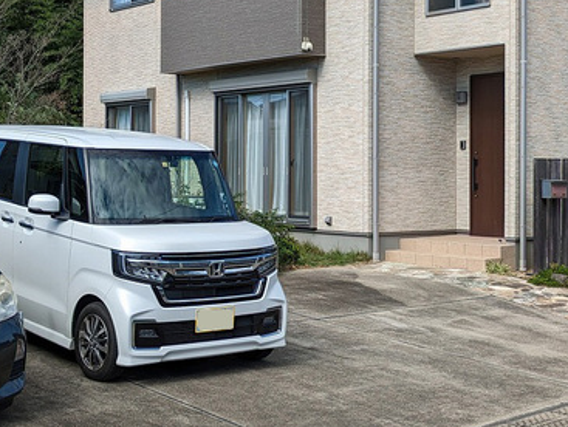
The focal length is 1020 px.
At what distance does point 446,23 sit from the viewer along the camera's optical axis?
1466cm

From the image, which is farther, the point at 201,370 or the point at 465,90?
the point at 465,90

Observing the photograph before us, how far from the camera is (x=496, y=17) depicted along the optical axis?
45.7ft

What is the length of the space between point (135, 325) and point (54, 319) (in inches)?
40.3

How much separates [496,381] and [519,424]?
1260mm

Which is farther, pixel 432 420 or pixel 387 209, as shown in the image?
pixel 387 209

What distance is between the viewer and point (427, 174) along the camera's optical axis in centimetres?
1525

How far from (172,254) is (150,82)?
1210 cm

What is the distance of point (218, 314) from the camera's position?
7.58 meters

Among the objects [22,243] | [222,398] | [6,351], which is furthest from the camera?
[22,243]

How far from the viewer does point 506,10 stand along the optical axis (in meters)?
13.8

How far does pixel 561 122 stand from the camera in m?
14.3

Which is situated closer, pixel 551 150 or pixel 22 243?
pixel 22 243

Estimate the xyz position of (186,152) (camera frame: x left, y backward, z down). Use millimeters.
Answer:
(828, -8644, -523)

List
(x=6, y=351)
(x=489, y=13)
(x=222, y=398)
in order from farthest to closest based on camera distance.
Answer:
(x=489, y=13), (x=222, y=398), (x=6, y=351)

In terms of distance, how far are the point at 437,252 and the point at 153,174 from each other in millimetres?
6876

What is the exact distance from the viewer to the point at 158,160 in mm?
8411

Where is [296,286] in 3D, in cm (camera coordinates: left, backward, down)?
(-15, -1225, 87)

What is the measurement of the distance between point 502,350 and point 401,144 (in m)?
6.25

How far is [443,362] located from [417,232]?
6693 millimetres

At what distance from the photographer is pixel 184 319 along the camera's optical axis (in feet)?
24.4

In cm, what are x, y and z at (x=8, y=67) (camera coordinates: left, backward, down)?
(646, -2375, -344)

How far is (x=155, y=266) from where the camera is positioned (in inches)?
288
